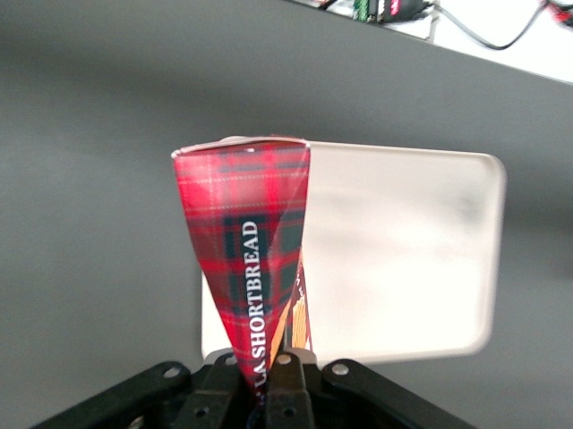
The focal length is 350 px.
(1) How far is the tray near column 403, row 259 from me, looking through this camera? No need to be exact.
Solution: 41 centimeters
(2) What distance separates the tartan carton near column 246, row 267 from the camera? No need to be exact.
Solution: 9 centimeters
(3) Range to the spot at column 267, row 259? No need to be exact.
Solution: 10 centimeters
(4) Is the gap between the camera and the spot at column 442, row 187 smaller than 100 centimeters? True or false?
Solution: True
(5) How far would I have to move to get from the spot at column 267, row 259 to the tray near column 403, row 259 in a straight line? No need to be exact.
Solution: 35 centimeters
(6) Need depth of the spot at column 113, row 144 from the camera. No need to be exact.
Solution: 34 centimeters
